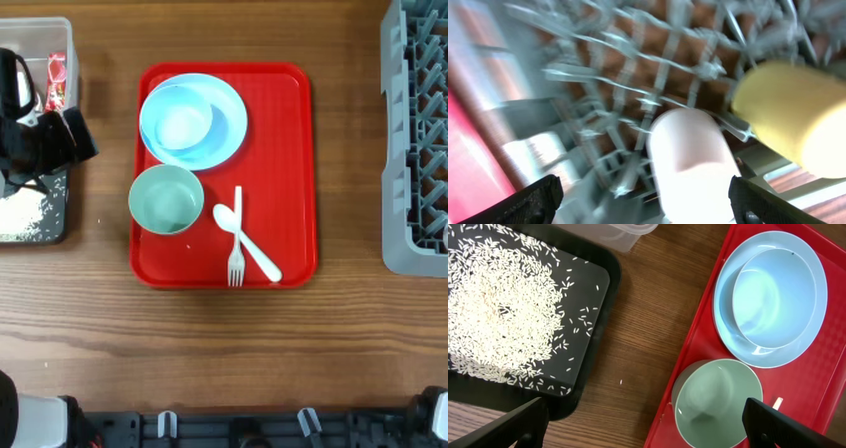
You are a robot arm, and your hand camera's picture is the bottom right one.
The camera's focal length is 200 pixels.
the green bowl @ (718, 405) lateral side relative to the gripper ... right
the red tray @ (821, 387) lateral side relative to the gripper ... right
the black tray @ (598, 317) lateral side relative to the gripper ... left
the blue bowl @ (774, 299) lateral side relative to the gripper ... right
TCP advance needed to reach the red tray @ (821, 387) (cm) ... 20
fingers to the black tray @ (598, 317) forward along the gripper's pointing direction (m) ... 0.16
